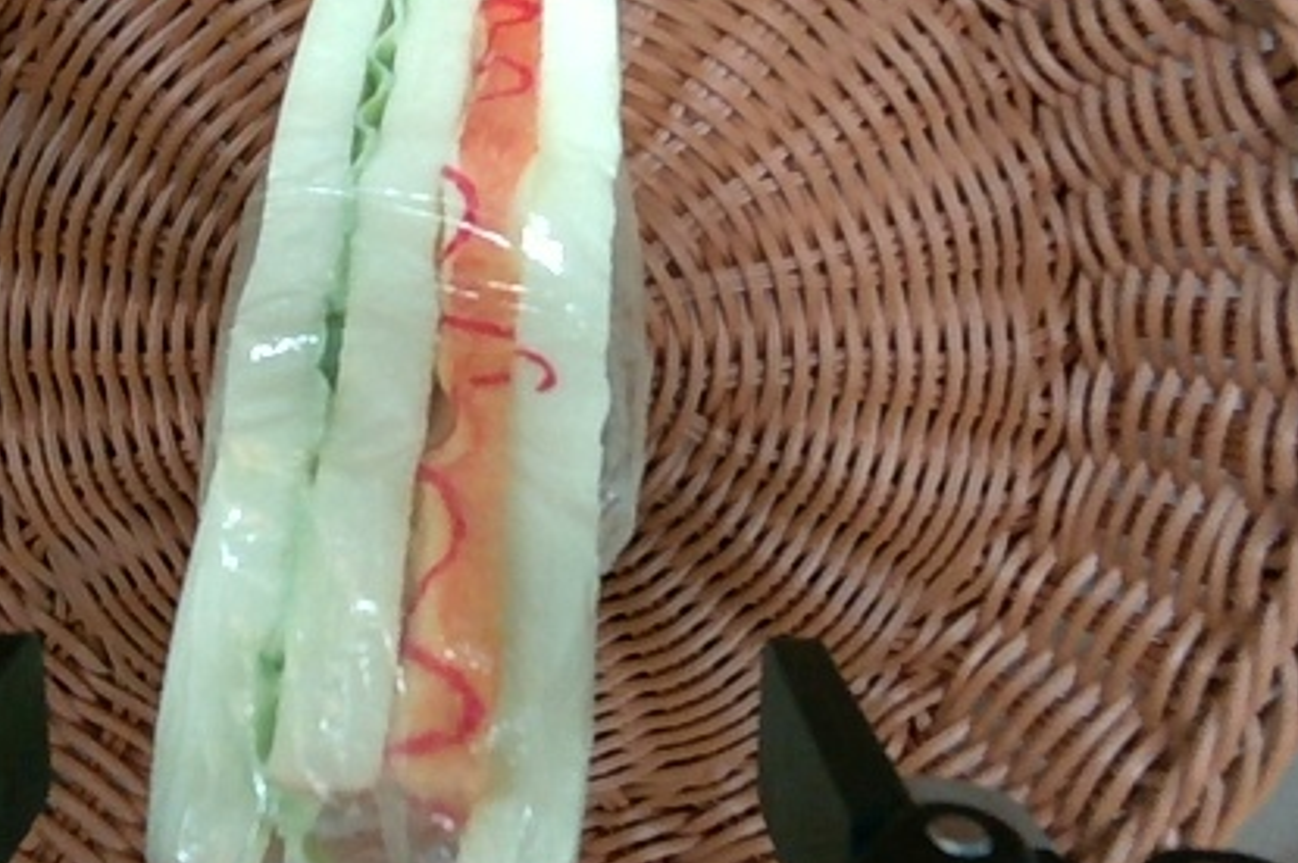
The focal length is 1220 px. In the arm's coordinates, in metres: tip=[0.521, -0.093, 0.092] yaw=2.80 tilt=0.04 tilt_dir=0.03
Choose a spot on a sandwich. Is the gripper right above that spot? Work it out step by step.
Sandwich: pixel (417, 414)
Going straight down, the gripper lands at: (412, 657)
Gap right in the picture ≈ 0.003 m
Gap up in the picture ≈ 0.036 m
Picture right, in the arm's axes = (cos(yaw), sin(yaw)) = (cos(2.80), sin(2.80)) = (-0.942, 0.335)
Picture up, in the arm's axes = (-sin(yaw), cos(yaw)) = (-0.335, -0.942)
Move = gap right * picture right + gap up * picture up = 0.003 * (-0.942, 0.335) + 0.036 * (-0.335, -0.942) = (-0.015, -0.033) m
New position = tip + move = (0.521, -0.093) + (-0.015, -0.033) = (0.506, -0.126) m
Distance to move = sqrt((-0.015)^2 + (-0.033)^2) = 0.036 m
Lined up (within 0.02 m)? 0.036 >= 0.02, so no
